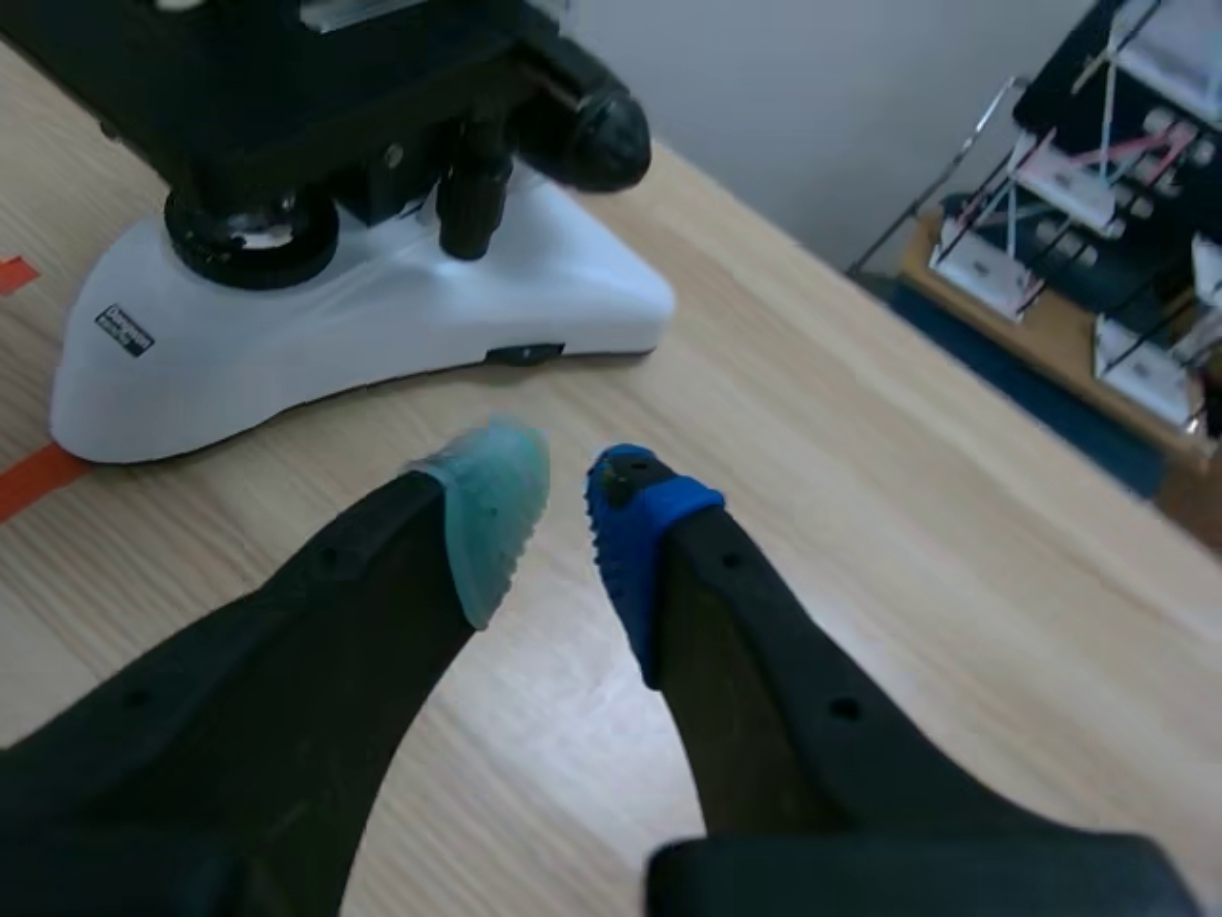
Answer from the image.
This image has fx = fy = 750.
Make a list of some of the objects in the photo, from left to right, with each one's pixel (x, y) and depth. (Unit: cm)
- red tape: [16, 274], 34.6 cm
- red tape: [48, 469], 30.6 cm

